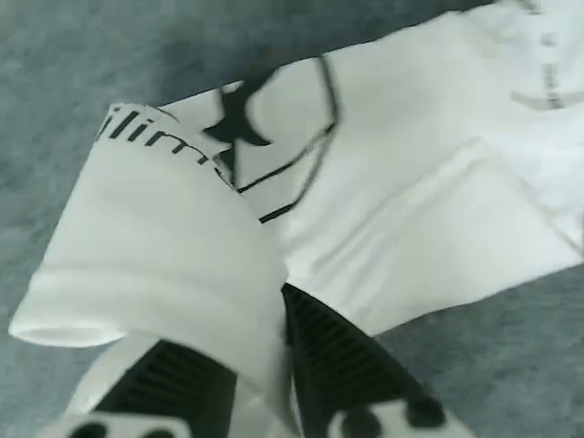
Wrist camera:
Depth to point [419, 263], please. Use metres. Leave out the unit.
0.221
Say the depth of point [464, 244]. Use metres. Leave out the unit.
0.219
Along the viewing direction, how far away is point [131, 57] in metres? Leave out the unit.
0.200
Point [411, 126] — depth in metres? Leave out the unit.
0.205
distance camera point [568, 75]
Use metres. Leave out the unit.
0.198
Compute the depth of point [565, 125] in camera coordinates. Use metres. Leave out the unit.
0.203
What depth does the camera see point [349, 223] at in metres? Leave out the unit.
0.216
